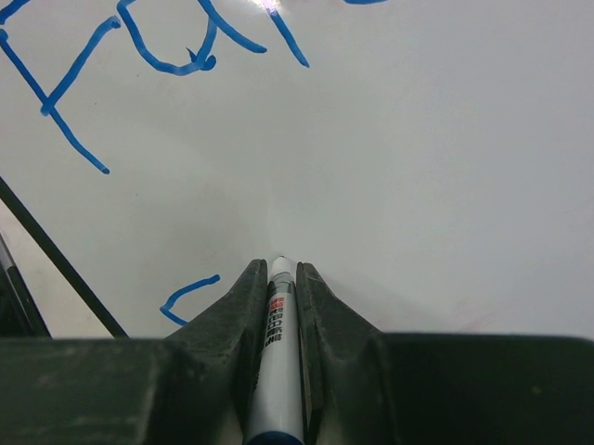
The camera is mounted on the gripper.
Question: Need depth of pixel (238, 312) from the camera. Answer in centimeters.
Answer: 9.4 centimeters.

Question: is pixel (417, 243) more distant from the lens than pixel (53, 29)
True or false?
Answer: True.

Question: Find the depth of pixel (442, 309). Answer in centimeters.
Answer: 21.0 centimeters.

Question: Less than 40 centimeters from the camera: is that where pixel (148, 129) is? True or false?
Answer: True.

